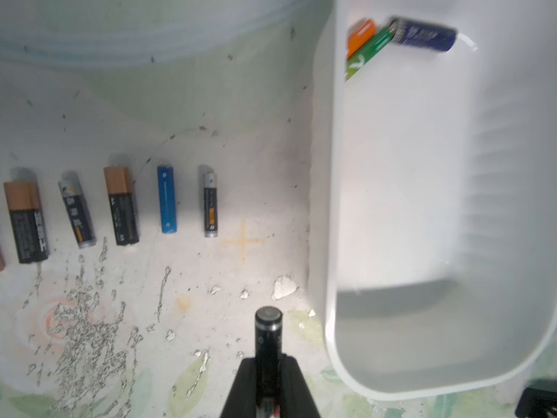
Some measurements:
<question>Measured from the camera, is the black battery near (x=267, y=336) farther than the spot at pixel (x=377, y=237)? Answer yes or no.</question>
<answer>no</answer>
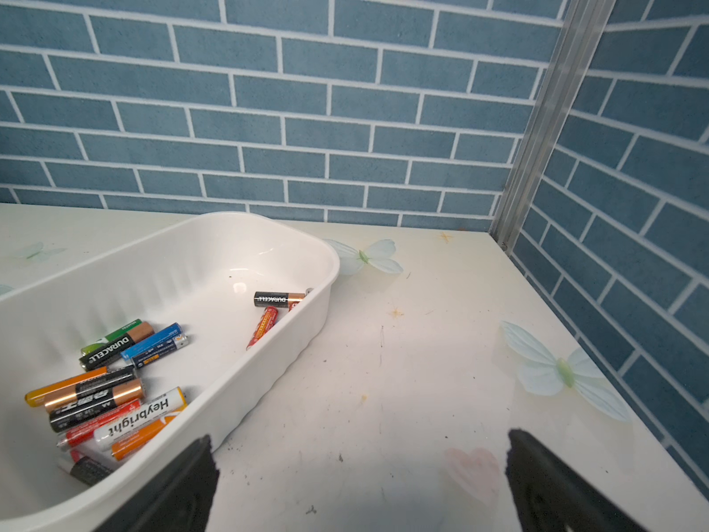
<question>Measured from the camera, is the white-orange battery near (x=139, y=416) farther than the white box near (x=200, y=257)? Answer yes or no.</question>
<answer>no</answer>
